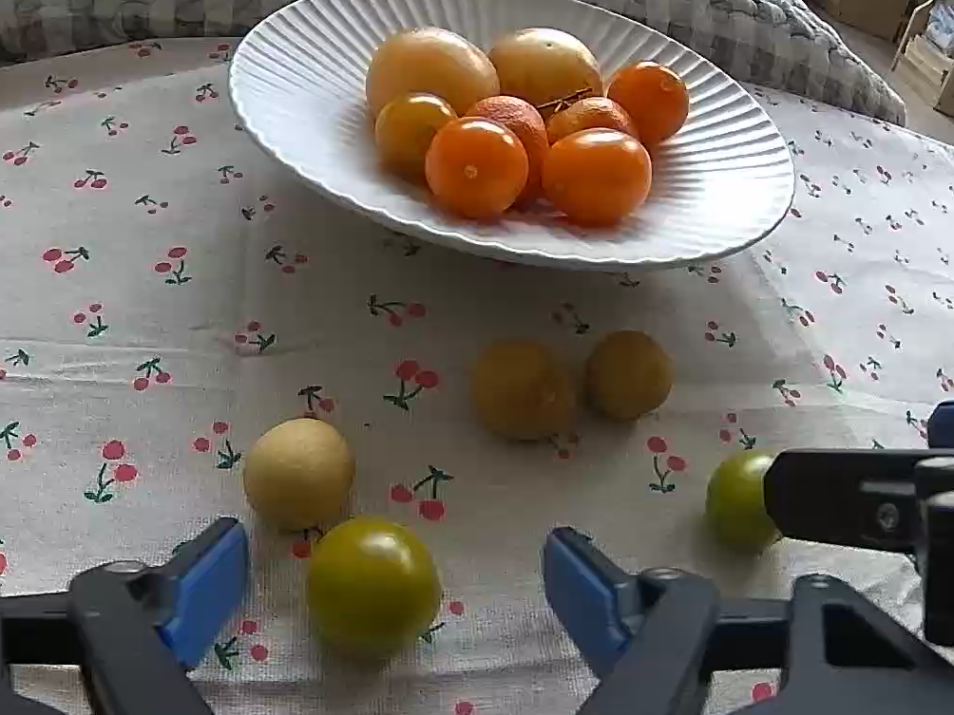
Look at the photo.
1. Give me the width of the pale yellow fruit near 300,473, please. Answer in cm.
2.6 cm
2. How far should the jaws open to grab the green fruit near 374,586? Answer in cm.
2.9 cm
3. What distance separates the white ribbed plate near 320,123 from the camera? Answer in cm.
23.8 cm
